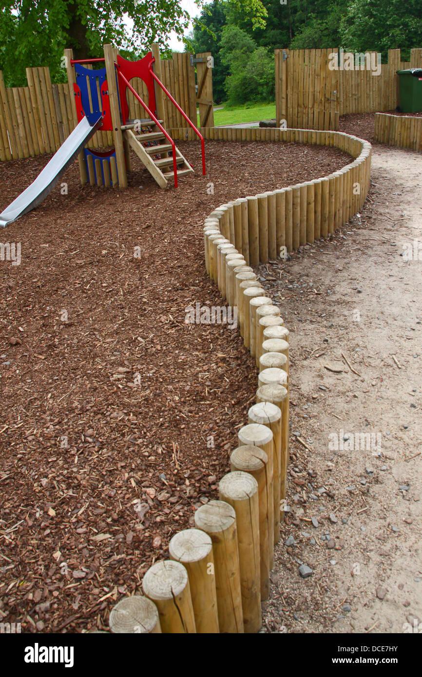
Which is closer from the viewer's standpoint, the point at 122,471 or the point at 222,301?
the point at 122,471

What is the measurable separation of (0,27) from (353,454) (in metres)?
16.5

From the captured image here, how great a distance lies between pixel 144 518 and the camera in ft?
9.24

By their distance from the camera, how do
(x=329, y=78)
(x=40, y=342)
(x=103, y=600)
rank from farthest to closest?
(x=329, y=78), (x=40, y=342), (x=103, y=600)

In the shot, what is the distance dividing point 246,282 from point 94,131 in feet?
20.2

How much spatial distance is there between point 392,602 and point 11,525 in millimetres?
2051

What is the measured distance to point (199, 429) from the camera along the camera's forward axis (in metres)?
3.46

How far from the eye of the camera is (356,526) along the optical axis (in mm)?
3111

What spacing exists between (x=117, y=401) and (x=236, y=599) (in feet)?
5.92

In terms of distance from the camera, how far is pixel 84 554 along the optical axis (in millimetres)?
2621

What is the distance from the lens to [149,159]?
862 centimetres

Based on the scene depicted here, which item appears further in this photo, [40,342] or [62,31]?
[62,31]

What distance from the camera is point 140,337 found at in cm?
450

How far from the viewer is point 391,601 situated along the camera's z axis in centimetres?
265

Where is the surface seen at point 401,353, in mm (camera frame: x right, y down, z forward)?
(1820, 147, 4930)

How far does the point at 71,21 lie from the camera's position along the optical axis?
49.0 ft

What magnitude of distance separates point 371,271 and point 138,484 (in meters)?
4.78

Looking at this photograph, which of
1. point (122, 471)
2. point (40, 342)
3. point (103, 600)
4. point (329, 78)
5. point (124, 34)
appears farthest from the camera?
point (124, 34)

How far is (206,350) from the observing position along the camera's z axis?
14.1ft

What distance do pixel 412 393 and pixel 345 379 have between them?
573mm

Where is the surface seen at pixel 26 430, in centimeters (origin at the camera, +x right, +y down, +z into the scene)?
(-126, 63, 351)

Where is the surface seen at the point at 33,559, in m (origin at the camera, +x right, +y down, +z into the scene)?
(-0.90, 1.12, 2.61)

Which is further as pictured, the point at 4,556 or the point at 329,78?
the point at 329,78
